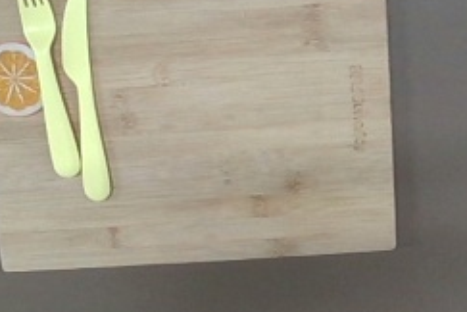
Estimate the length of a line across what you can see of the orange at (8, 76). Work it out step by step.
Physical span ≈ 5.4 cm
Opposite edges: (5, 45), (13, 114)
Span in pixels = sqrt((13 - 5)^2 + (114 - 45)^2) = 69 px
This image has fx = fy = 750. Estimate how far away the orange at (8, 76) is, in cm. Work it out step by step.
Depth = focal length * physical span / span in pixels = 750 * 5.4 / 69 = 58.7 cm
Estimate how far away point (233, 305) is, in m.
0.636
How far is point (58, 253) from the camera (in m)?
0.617
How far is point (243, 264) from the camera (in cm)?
62.8
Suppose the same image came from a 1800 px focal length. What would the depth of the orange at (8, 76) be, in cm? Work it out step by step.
Depth = focal length * physical span / span in pixels = 1800 * 5.4 / 69 = 140.9 cm
